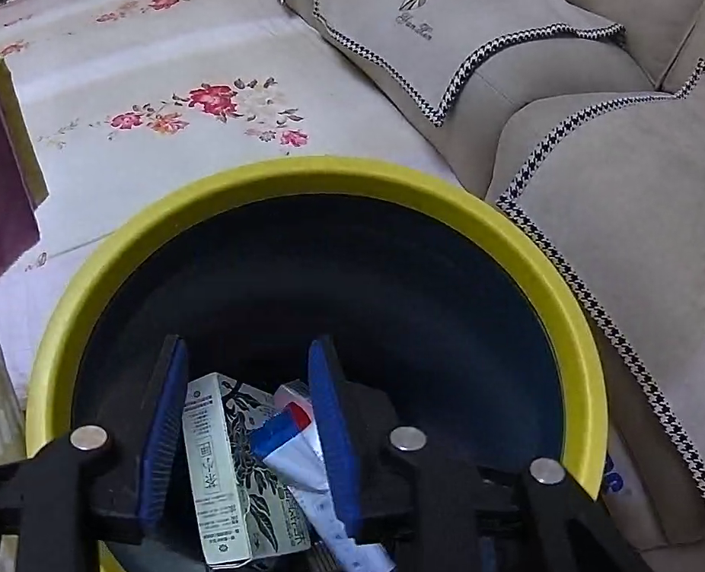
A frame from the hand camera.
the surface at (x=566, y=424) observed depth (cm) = 17.7
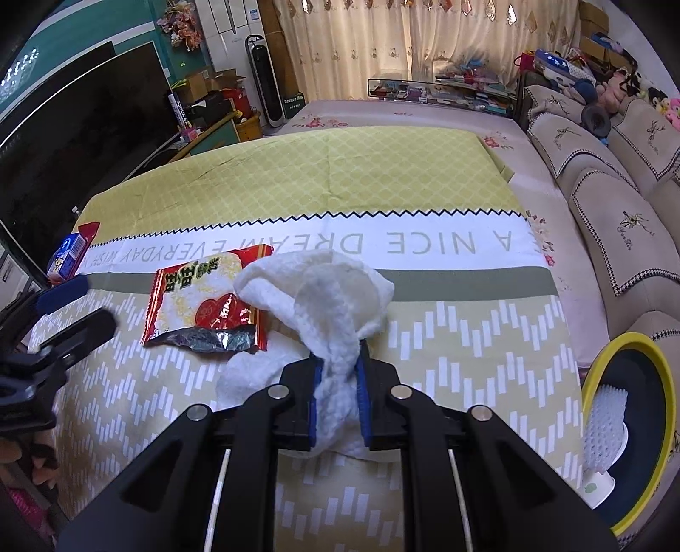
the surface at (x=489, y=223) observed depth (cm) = 16.7
